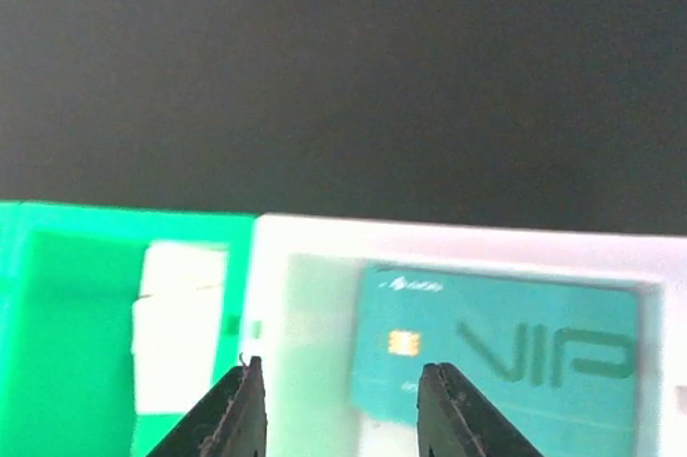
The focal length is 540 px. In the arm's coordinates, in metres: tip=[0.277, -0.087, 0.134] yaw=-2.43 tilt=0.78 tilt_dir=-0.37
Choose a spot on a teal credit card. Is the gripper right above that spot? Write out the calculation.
Teal credit card: at (548, 349)
Where the gripper would land: (471, 355)
Error right in the image ~ 0.026 m
Error up in the image ~ 0.003 m
Image right, in the arm's axes = (cos(yaw), sin(yaw)) = (cos(-2.43), sin(-2.43)) = (-0.757, -0.653)
Image up, in the arm's axes = (-sin(yaw), cos(yaw)) = (0.653, -0.757)
Move = error right * image right + error up * image up = 0.026 * (-0.757, -0.653) + 0.003 * (0.653, -0.757) = (-0.018, -0.019) m
Goal = tip + move = (0.277, -0.087) + (-0.018, -0.019) = (0.259, -0.106) m
Distance to move = sqrt((-0.018)**2 + (-0.019)**2) = 0.026 m
Lined up (within 0.02 m)? 0.026 >= 0.02, so no
